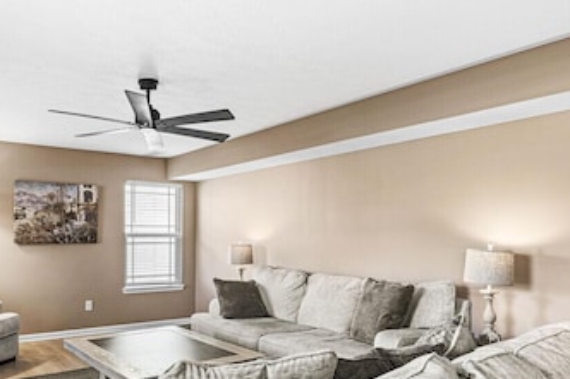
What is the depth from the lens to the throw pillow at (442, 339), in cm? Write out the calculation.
Edges: (415, 345), (470, 318)
True span across the view ≈ 25.0 cm
Apparent span = √((470 − 415)² + (345 − 318)²) = 61 px
Focal length ≈ 500 px
Depth = focal length × true span / apparent span = 500 × 25.0 / 61 = 204.9 cm
